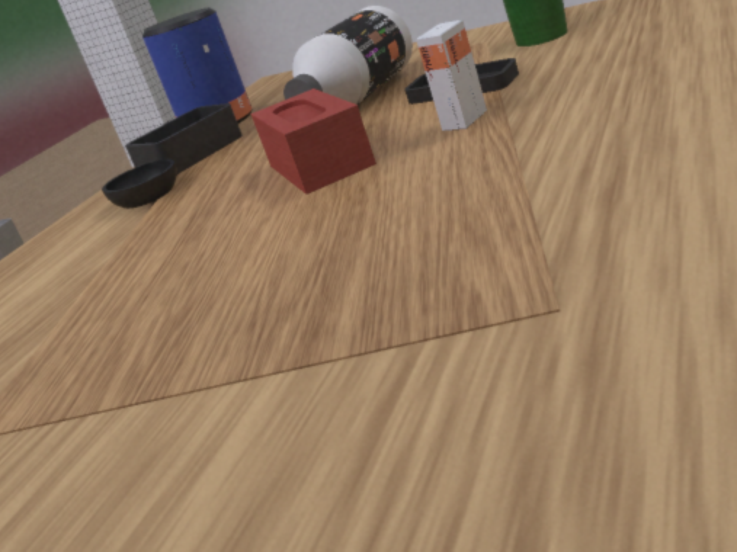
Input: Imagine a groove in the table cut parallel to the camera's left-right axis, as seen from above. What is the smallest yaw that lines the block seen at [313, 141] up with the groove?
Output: 68°
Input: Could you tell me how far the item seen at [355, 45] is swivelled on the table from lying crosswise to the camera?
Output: 61°
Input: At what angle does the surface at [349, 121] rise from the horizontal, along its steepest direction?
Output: 90°
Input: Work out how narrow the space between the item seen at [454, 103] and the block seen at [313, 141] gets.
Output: 5.6 cm
